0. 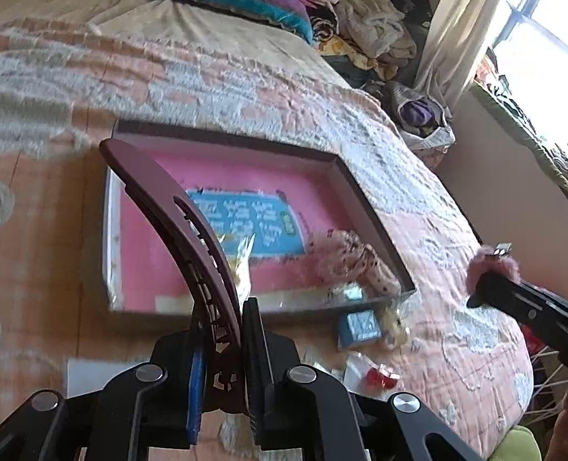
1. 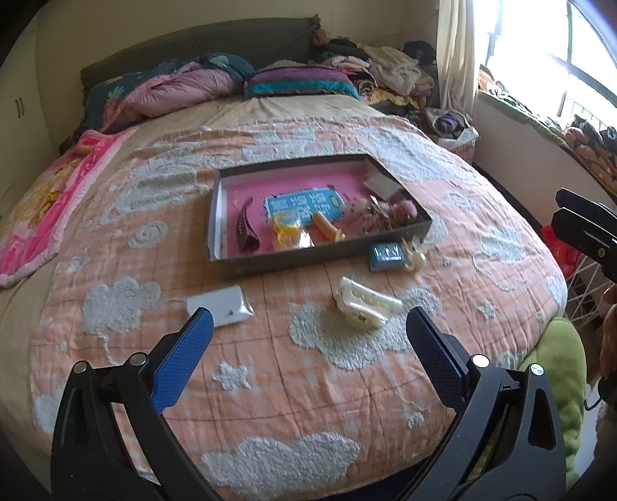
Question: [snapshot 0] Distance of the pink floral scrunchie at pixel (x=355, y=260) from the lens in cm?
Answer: 31.9 centimeters

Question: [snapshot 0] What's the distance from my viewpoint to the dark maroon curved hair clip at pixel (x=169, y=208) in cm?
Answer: 8.0 centimeters

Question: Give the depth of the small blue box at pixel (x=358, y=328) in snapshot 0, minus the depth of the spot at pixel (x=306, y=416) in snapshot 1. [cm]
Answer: 11.6 centimeters

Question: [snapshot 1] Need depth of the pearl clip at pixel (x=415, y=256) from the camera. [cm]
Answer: 29.2 centimeters

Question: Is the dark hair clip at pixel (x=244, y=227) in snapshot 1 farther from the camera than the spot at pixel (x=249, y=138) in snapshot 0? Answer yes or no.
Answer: no

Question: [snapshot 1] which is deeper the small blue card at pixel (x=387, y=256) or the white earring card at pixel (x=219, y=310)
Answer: the small blue card

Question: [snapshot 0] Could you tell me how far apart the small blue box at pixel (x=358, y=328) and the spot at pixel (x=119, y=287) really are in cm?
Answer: 20.9 centimeters

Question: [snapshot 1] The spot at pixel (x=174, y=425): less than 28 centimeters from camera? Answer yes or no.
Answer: yes

